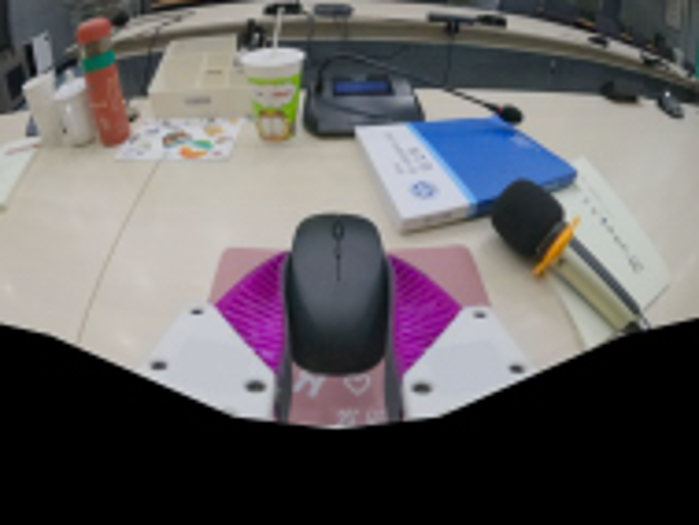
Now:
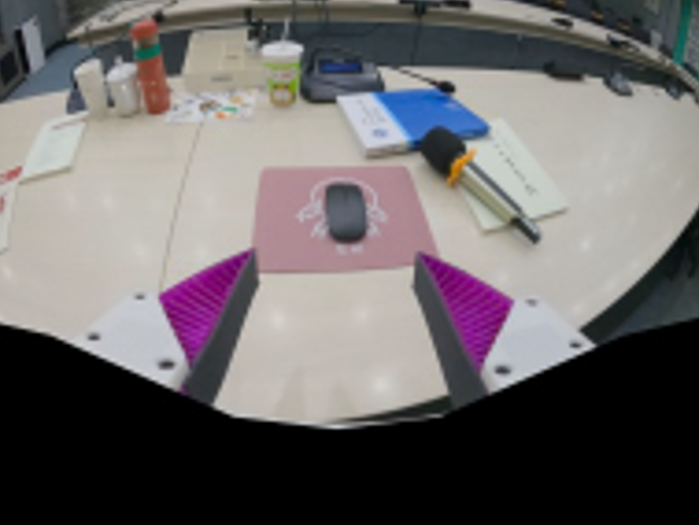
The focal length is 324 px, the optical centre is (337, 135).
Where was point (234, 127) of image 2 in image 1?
[201, 172]
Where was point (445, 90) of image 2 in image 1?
[509, 119]
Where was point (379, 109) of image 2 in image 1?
[419, 147]
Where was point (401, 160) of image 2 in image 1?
[458, 236]
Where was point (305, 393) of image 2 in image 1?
out of view
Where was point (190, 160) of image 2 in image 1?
[128, 221]
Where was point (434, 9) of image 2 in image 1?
[468, 27]
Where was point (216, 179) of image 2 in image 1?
[154, 258]
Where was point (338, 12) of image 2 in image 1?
[360, 30]
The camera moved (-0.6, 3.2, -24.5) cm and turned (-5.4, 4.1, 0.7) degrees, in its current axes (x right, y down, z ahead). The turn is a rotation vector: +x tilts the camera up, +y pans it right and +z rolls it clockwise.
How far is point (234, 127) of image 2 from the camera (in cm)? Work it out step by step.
Same point in image 1: (201, 172)
Lens distortion: too large to triangulate
Estimated depth ≈ 66.4 cm
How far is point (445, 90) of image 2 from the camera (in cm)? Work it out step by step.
Same point in image 1: (509, 119)
Lens distortion: too large to triangulate
Estimated depth ≈ 75.7 cm
